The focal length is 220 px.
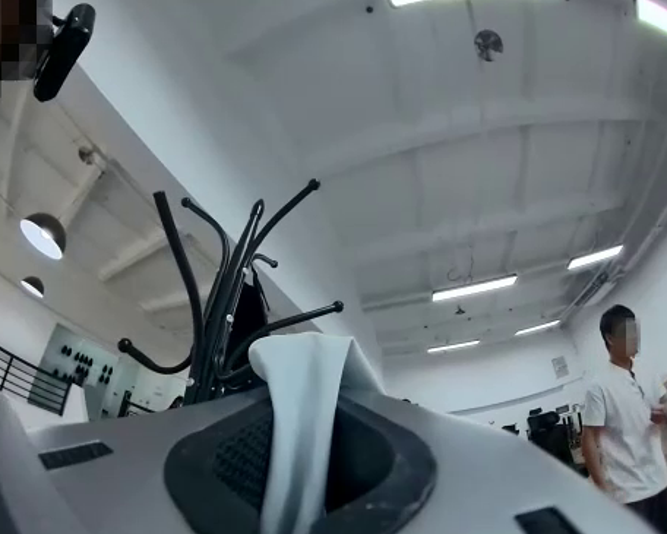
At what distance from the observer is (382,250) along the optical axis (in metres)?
3.364

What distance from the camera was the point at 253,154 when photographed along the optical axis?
1614 millimetres

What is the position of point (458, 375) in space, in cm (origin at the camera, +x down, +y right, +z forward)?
(266.2, 317.8, 489.5)

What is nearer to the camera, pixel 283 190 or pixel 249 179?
pixel 249 179

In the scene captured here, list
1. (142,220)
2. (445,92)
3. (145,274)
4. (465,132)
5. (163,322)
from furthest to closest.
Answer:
(163,322), (145,274), (142,220), (465,132), (445,92)

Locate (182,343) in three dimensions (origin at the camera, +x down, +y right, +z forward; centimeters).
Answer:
(222.2, -436.7, 535.0)

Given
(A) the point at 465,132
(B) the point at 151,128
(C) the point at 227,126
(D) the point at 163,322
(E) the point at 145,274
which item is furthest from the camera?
(D) the point at 163,322

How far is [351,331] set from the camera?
317.4cm

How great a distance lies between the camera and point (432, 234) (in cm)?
314.3

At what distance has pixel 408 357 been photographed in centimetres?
566.4

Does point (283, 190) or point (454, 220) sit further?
point (454, 220)

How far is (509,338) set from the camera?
486.2cm

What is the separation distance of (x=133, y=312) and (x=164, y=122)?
590.3 cm

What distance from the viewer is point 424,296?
158.36 inches

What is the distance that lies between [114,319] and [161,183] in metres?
5.682

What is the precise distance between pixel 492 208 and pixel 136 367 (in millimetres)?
8633

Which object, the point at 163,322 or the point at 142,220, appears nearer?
the point at 142,220

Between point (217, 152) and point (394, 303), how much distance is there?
3764mm

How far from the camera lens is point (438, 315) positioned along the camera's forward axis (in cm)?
449.4

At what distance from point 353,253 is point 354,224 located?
0.545m

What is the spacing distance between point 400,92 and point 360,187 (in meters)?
1.134

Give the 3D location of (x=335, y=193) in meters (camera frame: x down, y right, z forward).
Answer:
(-0.910, 0.036, 2.689)

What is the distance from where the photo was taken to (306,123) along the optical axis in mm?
2047
